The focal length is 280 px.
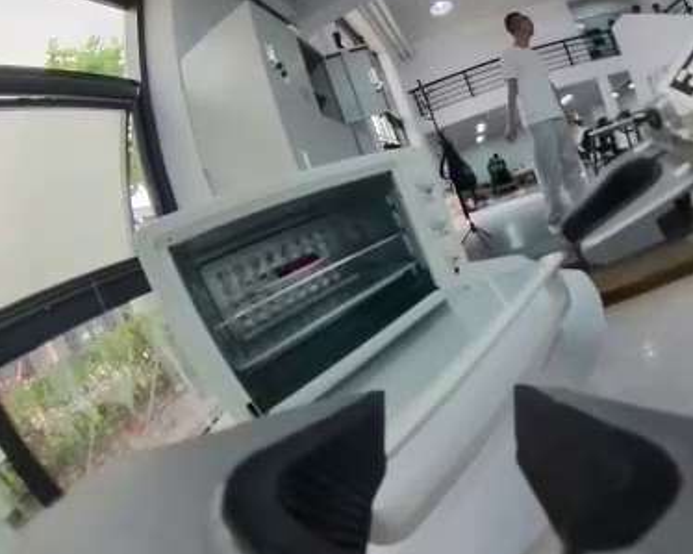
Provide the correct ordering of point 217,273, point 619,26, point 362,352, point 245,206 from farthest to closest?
point 619,26
point 217,273
point 362,352
point 245,206

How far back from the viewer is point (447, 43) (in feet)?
14.842

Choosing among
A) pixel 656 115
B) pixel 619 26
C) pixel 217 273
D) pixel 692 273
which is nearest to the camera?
pixel 656 115

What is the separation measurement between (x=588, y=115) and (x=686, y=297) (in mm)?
6286

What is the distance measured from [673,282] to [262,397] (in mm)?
1849

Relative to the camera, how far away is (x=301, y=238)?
572 millimetres

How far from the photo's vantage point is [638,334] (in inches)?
30.22

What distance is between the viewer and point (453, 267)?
0.440 meters

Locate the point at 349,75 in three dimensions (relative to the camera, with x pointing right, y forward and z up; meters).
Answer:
(-0.048, 1.270, 1.026)

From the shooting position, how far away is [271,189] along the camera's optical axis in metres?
0.325

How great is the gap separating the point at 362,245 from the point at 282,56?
2.944ft

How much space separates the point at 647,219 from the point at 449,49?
6.750m

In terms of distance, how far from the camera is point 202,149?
3.436 ft

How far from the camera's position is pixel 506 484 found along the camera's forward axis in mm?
159

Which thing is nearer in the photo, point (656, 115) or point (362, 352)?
point (656, 115)

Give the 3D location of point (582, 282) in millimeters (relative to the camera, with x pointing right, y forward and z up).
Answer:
(336, 310, -15)

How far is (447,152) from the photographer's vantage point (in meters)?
2.222

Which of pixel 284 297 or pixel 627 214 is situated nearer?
pixel 627 214

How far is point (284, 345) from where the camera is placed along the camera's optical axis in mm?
358

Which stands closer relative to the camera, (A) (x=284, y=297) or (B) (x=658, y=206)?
(B) (x=658, y=206)

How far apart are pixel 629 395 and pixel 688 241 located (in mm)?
1307

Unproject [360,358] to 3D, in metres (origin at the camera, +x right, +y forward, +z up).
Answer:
(0.015, 0.365, -0.105)

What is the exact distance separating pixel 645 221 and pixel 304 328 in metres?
0.371
